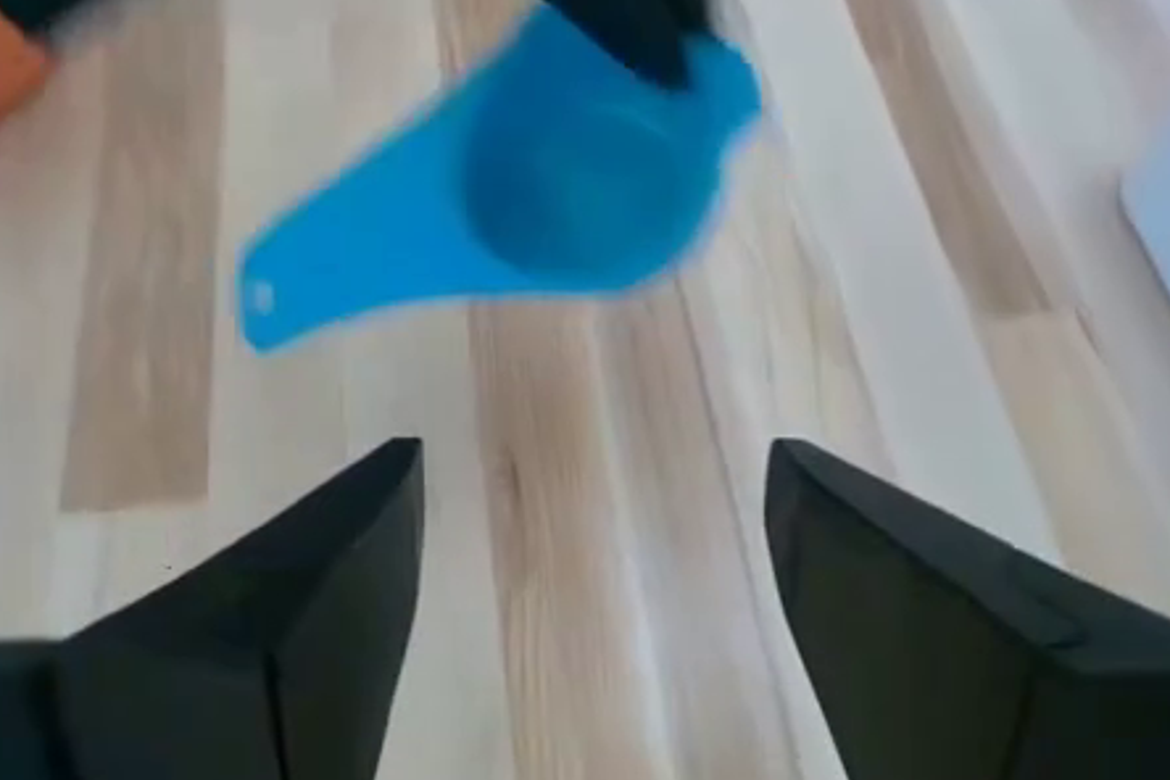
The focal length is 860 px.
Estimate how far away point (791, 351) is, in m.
0.293
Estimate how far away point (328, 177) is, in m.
0.325
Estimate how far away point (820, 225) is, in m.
0.317
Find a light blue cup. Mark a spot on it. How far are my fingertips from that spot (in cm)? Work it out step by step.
Where the fingertips would meet: at (605, 481), depth ≈ 10.9 cm
Light blue cup: at (541, 193), depth ≈ 17.2 cm
Ahead = object depth - fingertip depth = 17.2 - 10.9 = 6.3 cm
Right of the fingertips ≈ -0.7 cm
Down from the fingertips ≈ -4.7 cm
Straight-line distance = sqrt(ahead^2 + right^2 + down^2) = sqrt(6.3^2 + (-0.7)^2 + (-4.7)^2) = 7.9 cm
